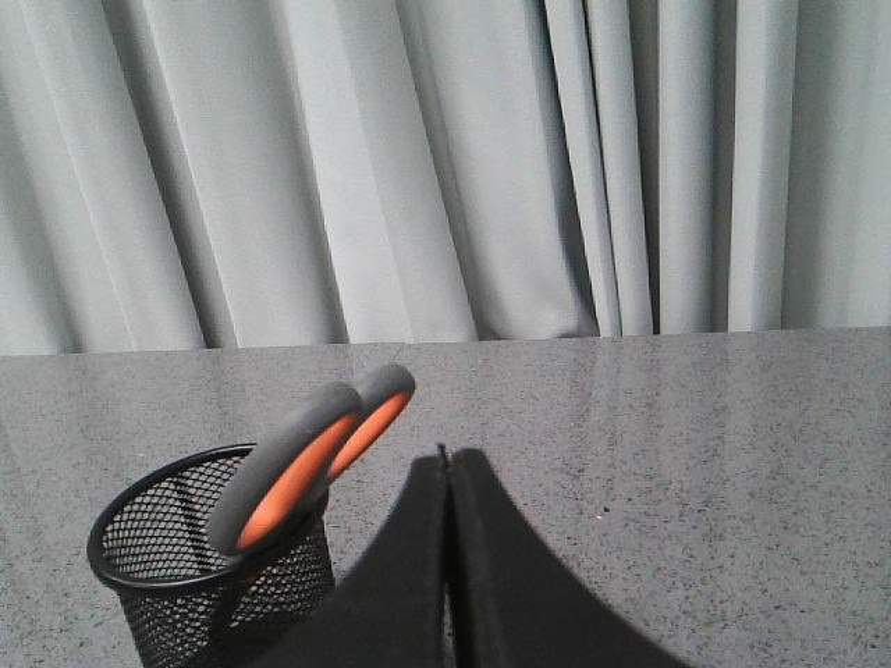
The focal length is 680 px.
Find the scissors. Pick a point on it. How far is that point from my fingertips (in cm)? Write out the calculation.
Where the fingertips would meet: pixel (454, 504), depth ~ 11.7 cm
Scissors: pixel (295, 462), depth ~ 18.6 cm
Ahead = object depth - fingertip depth = 18.6 - 11.7 = 6.9 cm
Right of the fingertips ~ -4.3 cm
Down from the fingertips ~ 0.7 cm
Straight-line distance = sqrt(ahead**2 + right**2 + down**2) = sqrt(6.9**2 + (-4.3)**2 + 0.7**2) = 8.2 cm
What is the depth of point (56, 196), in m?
0.710
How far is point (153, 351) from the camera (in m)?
0.719
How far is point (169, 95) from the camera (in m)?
0.644
